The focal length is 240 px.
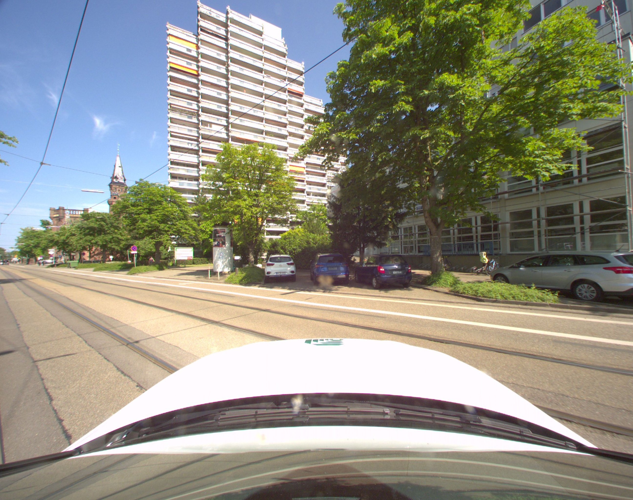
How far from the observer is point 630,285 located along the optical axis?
6.09 m

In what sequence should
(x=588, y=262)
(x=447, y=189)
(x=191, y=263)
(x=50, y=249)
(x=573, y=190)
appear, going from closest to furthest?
(x=588, y=262) < (x=447, y=189) < (x=573, y=190) < (x=191, y=263) < (x=50, y=249)

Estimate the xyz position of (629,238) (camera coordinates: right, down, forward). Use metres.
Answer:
(14.52, -0.46, 11.13)

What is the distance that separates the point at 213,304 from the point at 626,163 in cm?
1988

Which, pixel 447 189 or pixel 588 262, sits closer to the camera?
pixel 588 262

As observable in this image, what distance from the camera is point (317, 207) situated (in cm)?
5485

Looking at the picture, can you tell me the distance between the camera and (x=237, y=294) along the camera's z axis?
942 cm

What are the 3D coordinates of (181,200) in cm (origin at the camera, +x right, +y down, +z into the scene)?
(-1744, -598, 2958)

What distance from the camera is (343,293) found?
9550 millimetres

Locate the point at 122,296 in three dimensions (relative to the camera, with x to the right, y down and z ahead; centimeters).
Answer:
(-794, 187, 948)

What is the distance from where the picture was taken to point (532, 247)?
1514 cm

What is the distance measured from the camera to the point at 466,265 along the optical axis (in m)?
17.0

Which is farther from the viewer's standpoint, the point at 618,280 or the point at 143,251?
the point at 143,251

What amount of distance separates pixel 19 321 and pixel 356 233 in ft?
50.7

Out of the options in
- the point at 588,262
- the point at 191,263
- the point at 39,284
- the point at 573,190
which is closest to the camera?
the point at 588,262

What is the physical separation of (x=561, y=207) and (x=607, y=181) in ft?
11.6

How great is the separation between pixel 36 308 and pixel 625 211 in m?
24.2

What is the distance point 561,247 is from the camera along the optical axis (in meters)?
13.9

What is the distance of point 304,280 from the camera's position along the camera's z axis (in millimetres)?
14129

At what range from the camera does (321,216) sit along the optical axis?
2089 inches

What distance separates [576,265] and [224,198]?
64.5ft

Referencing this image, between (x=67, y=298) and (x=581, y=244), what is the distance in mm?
24673

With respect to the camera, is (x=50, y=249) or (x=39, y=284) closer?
(x=39, y=284)
